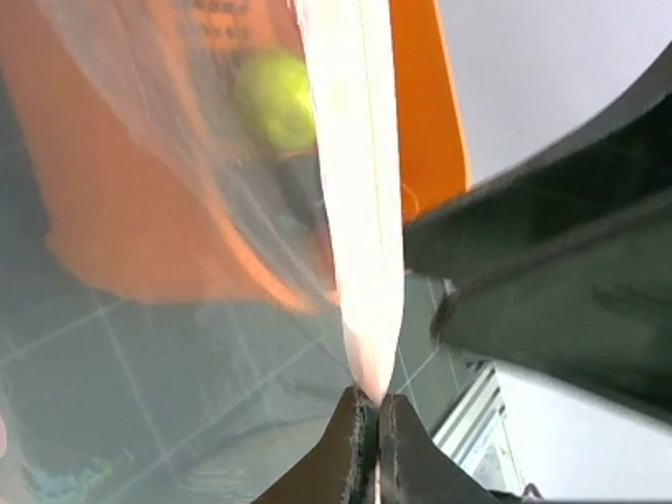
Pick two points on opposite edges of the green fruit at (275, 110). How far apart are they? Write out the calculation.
Physical span ≈ 8.6 cm
Edge pixels: (266, 49), (281, 151)
Apparent span = √((281 − 266)² + (151 − 49)²) = 103 px
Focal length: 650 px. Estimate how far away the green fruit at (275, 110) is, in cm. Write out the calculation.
Distance = focal length × physical span ÷ apparent span = 650 × 8.6 ÷ 103 = 54.3 cm
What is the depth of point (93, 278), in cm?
40.6
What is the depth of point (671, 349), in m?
0.15
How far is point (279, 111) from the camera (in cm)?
55.4
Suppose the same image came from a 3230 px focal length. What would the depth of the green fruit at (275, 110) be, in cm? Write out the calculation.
Distance = focal length × physical span ÷ apparent span = 3230 × 8.6 ÷ 103 = 269.7 cm
